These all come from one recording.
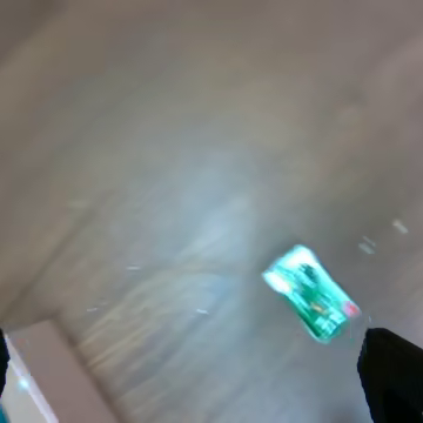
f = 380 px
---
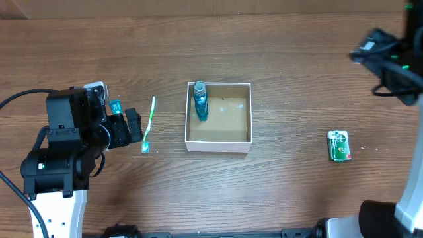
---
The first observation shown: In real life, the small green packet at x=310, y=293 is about 10 cm long.
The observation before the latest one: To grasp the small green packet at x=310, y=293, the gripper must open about 5 cm.
